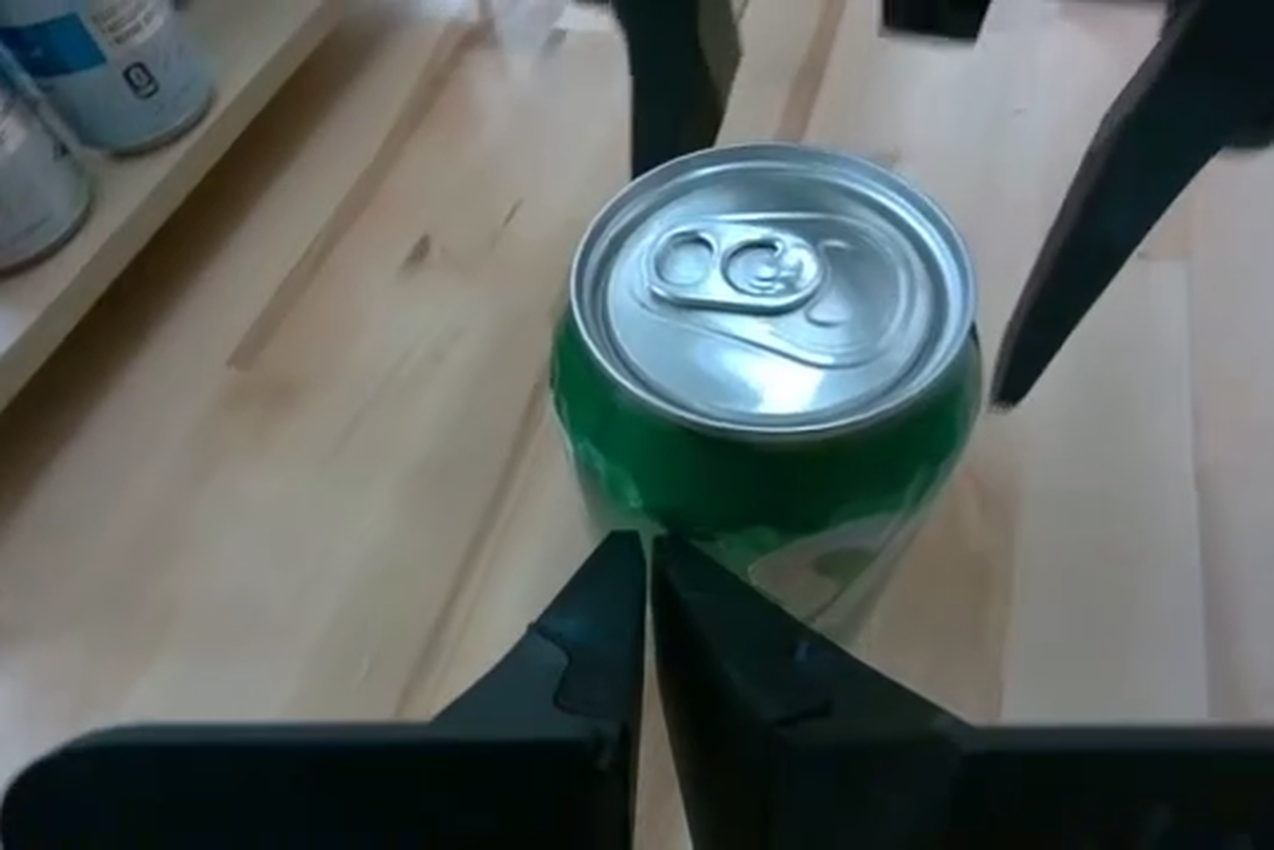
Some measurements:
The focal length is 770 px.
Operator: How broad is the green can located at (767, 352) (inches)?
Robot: 2.3 inches.
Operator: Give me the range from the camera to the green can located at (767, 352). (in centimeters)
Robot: 9.9 centimeters.
